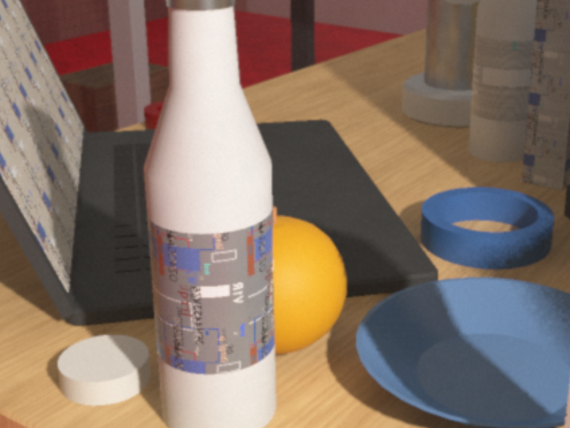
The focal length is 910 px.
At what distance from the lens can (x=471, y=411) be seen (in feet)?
1.571

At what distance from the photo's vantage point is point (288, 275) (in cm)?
50.2

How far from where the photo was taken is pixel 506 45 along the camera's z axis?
798 mm

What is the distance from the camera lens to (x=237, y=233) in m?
0.428

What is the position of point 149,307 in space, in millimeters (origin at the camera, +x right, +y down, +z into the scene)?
(-83, 58, 581)

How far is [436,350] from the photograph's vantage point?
1.754ft

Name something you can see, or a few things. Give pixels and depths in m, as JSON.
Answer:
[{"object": "bottle", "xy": [210, 222], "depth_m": 0.422}]

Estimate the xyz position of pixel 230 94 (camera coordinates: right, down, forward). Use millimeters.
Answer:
(-25, -54, 417)

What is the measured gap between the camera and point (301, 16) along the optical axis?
2656 mm

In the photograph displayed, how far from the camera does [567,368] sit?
20.21 inches

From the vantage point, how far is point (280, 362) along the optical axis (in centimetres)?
53.5
